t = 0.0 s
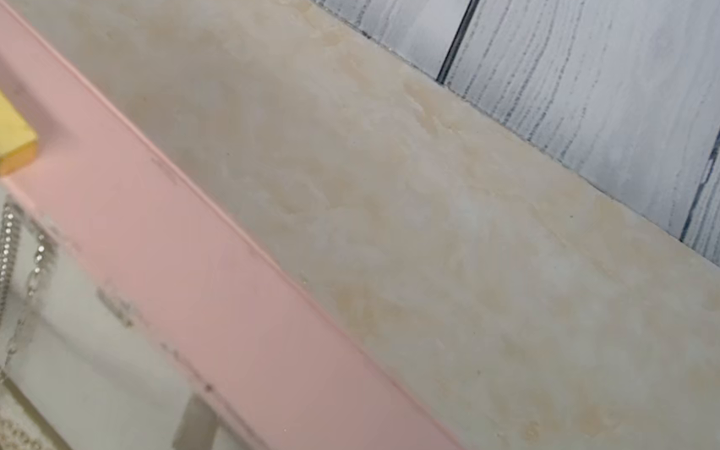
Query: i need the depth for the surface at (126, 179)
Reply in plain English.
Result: Close to 9 cm.
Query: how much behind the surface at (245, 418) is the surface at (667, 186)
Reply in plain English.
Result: I'd say 38 cm.
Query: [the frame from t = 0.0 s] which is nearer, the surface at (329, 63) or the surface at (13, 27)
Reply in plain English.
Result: I'd say the surface at (13, 27).
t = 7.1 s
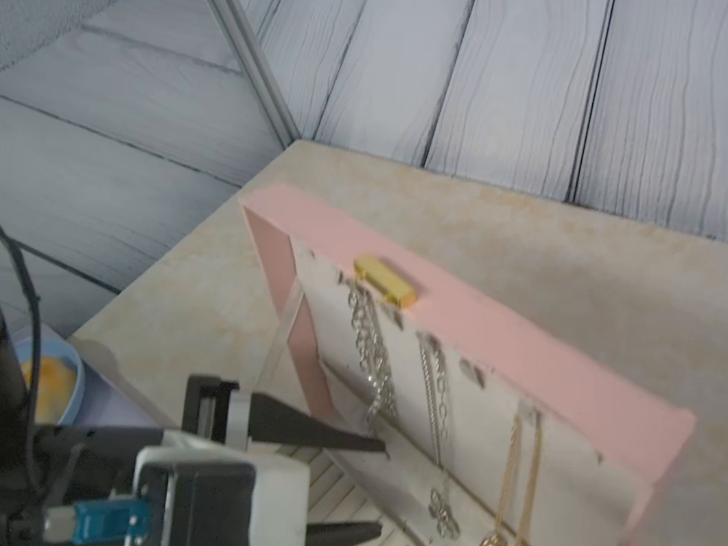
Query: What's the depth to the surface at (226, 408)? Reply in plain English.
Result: I'd say 23 cm.
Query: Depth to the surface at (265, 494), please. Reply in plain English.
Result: It's 15 cm away.
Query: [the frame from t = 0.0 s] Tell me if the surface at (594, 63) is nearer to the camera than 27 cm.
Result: no
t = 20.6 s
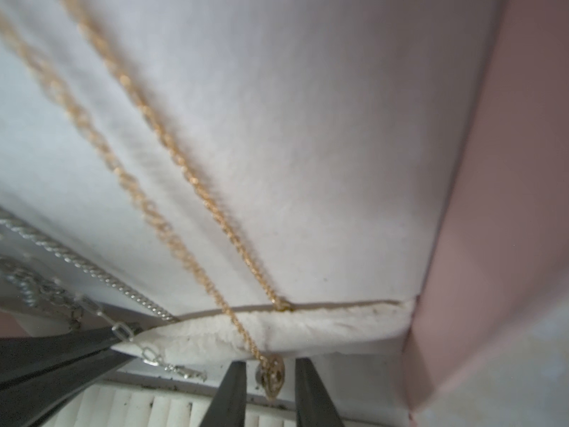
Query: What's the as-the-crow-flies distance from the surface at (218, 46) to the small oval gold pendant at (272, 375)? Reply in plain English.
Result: ~10 cm
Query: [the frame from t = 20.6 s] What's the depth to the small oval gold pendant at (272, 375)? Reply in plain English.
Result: Approximately 9 cm.
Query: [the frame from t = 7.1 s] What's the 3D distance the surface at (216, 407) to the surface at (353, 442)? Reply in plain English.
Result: Roughly 7 cm.
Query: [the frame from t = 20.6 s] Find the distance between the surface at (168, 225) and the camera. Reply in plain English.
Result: I'd say 6 cm.
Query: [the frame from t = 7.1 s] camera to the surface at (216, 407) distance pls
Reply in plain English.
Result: Somewhere near 23 cm.
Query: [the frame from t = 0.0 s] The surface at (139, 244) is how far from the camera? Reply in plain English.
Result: Estimated at 9 cm.
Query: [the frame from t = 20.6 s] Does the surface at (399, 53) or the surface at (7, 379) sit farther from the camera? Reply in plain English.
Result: My answer is the surface at (7, 379).
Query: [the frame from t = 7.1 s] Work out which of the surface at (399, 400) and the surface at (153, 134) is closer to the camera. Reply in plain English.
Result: It's the surface at (399, 400).
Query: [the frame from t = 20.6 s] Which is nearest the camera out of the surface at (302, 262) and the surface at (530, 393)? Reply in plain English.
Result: The surface at (302, 262).
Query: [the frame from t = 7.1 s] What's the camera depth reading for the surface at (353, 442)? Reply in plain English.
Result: Roughly 24 cm from the viewpoint.
